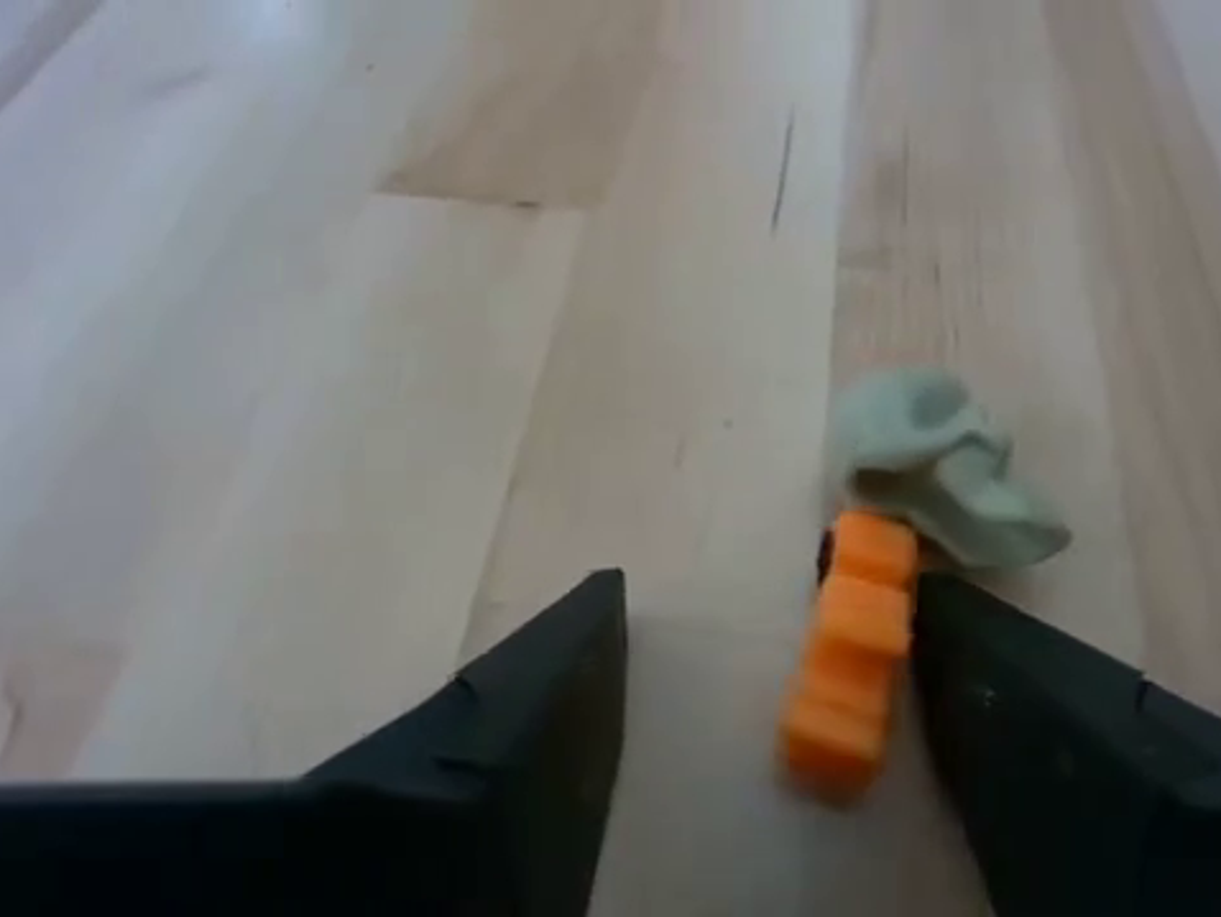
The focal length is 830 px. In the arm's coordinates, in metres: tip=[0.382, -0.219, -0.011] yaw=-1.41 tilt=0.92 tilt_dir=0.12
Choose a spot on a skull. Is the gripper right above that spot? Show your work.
Skull: at (946, 473)
Where the gripper would land: (776, 611)
Offset right in the image: about 0.019 m
Offset up in the image: about 0.011 m
Image right, in the arm's axes = (cos(yaw), sin(yaw)) = (cos(-1.41), sin(-1.41)) = (0.160, -0.987)
Image up, in the arm's axes = (-sin(yaw), cos(yaw)) = (0.987, 0.160)
Move = offset right * image right + offset up * image up = 0.019 * (0.160, -0.987) + 0.011 * (0.987, 0.160) = (0.014, -0.017) m
New position = tip + move = (0.382, -0.219) + (0.014, -0.017) = (0.396, -0.236) m
Distance to move = sqrt(0.014^2 + (-0.017)^2) = 0.022 m
Lined up (within 0.02 m)? 0.022 >= 0.02, so no
